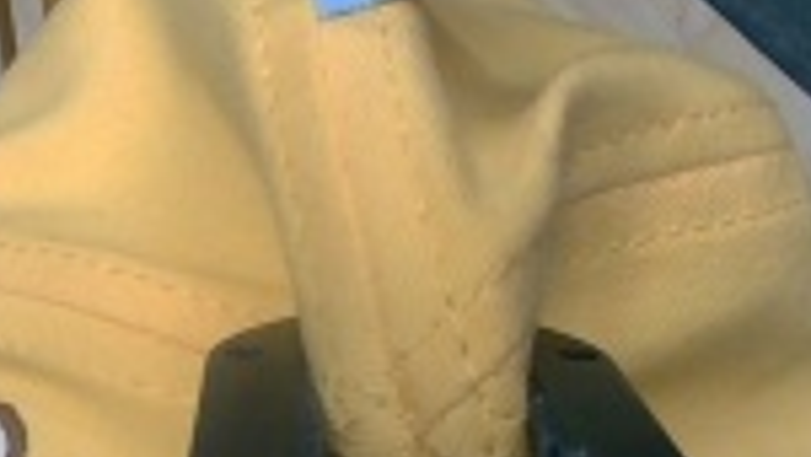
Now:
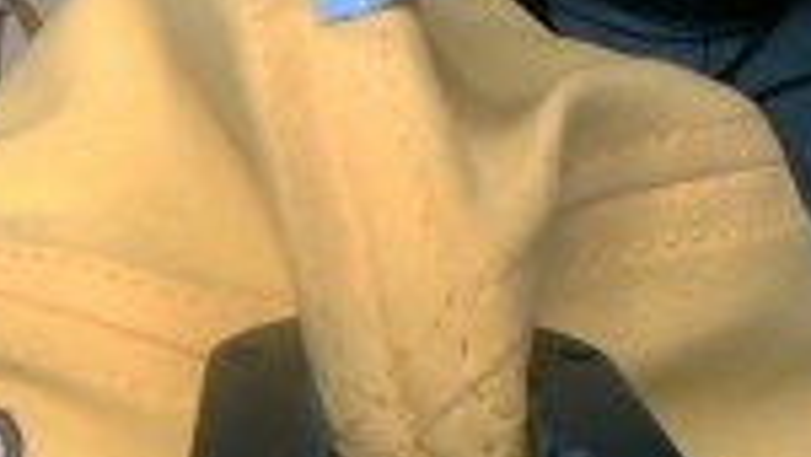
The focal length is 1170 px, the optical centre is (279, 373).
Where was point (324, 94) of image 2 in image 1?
moved
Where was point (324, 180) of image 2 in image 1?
moved
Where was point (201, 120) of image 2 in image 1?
moved
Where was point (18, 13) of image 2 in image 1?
out of view
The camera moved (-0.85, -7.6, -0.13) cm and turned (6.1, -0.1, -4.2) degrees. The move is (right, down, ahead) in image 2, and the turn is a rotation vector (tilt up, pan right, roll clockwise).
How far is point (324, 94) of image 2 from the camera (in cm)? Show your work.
Match in image 1: it moved, so can't triangulate
Depth ≈ 9.8 cm
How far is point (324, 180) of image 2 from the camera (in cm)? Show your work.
Match in image 1: it moved, so can't triangulate
Depth ≈ 9.7 cm
